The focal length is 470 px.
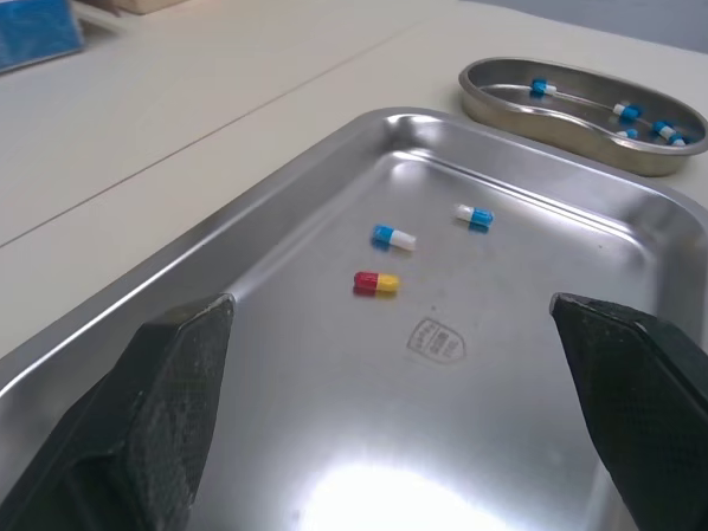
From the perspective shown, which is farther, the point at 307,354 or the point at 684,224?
the point at 684,224

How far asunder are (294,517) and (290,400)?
0.134 feet

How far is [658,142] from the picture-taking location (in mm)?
332

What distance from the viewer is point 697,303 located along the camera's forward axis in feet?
0.64

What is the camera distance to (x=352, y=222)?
0.25 metres

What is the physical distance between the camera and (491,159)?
279 mm

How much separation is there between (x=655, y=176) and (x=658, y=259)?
93 mm

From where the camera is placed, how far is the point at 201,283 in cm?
19.5

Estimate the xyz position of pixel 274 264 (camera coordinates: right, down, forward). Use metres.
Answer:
(-0.038, 0.000, 0.221)

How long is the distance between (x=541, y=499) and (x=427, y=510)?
0.04 metres

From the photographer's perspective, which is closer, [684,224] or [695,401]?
[695,401]

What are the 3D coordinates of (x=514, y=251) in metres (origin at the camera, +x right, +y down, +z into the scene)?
(0.084, -0.007, 0.242)

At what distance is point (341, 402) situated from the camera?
0.571 ft

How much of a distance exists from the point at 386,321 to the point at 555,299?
11.1cm

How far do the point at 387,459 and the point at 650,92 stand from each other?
35.2 centimetres

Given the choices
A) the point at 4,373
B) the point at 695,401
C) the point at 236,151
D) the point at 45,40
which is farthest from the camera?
the point at 45,40

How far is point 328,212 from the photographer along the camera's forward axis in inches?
9.92

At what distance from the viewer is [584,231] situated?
258mm

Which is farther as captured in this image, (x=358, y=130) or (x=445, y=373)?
(x=358, y=130)

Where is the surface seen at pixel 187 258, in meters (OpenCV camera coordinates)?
(-0.067, -0.003, 0.187)

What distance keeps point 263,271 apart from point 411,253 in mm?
74

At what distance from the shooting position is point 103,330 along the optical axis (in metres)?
0.16

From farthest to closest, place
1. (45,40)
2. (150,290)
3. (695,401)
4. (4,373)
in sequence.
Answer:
(45,40), (150,290), (4,373), (695,401)
